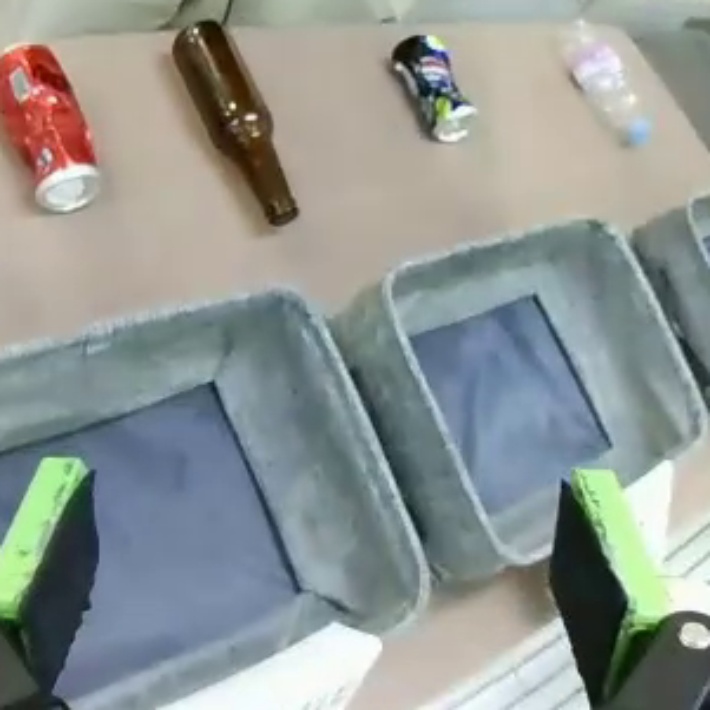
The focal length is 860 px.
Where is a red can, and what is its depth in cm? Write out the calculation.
Location: (45, 121)
Opposite edges: (9, 144), (82, 110)
Size in the image = sqrt((82 - 9)^2 + (144 - 110)^2) = 81 px
Actual size ≈ 6.0 cm
Distance = focal length * actual size / size in the image = 860 * 6.0 / 81 = 63.7 cm
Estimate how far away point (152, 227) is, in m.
0.656
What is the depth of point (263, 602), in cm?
53.4
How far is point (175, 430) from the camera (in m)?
0.570
